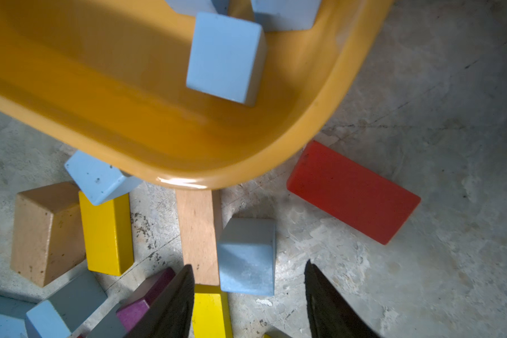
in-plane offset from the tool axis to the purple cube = 2.8 inches left and 1.6 inches down
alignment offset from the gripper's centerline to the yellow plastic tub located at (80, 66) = 4.3 inches left and 3.4 inches up
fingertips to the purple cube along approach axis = 0.3 inches
